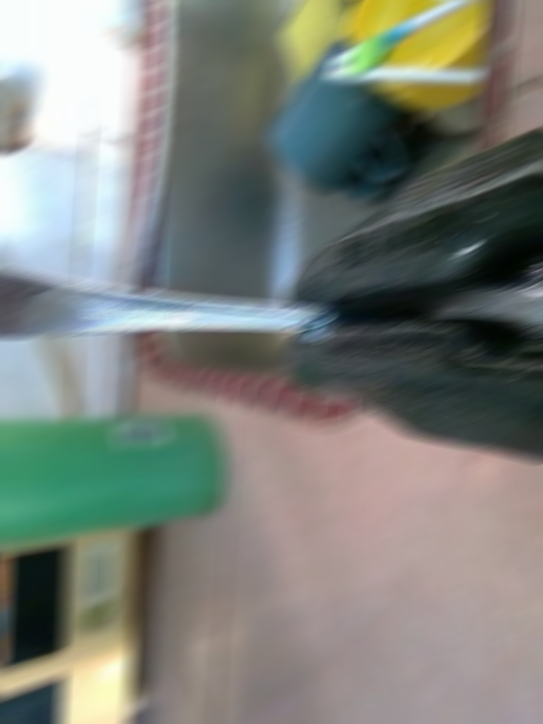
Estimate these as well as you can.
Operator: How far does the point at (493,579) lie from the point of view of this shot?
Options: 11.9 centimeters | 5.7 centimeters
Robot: 11.9 centimeters
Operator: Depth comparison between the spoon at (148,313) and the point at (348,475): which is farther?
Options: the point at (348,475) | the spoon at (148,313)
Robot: the point at (348,475)
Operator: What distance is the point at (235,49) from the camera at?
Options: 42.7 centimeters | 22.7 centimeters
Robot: 42.7 centimeters
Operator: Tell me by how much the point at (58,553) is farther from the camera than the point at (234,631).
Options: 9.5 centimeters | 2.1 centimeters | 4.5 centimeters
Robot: 4.5 centimeters
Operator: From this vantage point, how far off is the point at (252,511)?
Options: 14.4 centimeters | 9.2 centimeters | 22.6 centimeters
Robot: 22.6 centimeters
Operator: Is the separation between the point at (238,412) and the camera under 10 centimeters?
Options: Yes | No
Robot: No
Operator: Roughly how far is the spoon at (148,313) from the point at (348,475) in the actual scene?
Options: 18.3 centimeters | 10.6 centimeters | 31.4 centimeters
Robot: 10.6 centimeters
